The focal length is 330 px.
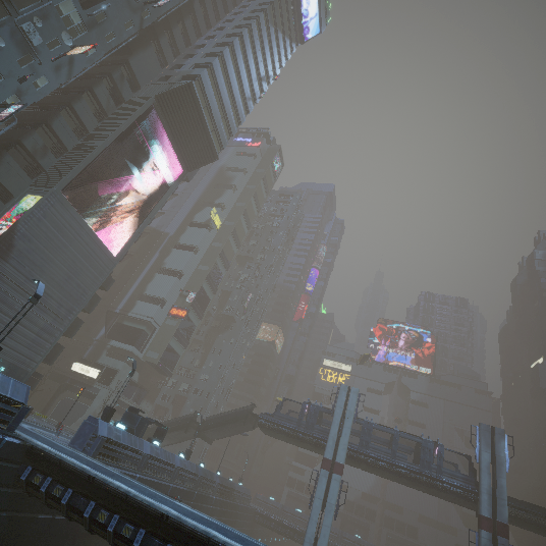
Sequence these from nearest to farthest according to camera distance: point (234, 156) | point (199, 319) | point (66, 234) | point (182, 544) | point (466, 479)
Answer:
point (182, 544), point (66, 234), point (466, 479), point (199, 319), point (234, 156)

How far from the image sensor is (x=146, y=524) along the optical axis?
1269 centimetres

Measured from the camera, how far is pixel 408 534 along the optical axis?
7895 centimetres

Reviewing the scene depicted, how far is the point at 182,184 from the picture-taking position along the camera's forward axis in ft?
242

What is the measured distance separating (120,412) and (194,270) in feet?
85.3

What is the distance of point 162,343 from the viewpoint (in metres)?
51.8

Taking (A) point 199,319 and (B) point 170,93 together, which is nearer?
(B) point 170,93

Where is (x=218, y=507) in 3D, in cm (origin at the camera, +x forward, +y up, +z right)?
(3892, -2846, -669)

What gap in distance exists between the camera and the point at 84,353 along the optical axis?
1954 inches

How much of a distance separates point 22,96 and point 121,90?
456 inches

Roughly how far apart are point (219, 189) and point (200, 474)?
175ft

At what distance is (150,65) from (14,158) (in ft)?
62.3

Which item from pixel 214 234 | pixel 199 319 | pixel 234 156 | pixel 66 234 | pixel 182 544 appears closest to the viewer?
pixel 182 544

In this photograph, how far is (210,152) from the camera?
1588 inches

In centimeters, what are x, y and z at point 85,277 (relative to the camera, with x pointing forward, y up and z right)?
(2947, -43, -1726)

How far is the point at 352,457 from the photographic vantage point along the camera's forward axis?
1356 inches

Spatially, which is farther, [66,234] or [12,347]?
[66,234]

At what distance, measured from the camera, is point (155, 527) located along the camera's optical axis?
492 inches

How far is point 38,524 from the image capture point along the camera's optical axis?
16402 mm

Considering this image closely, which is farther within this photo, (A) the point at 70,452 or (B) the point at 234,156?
(B) the point at 234,156

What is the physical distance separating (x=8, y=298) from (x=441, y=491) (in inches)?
1631

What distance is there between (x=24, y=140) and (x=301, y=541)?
6296 centimetres

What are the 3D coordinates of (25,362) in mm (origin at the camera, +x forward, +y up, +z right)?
(25588, -7144, -19839)
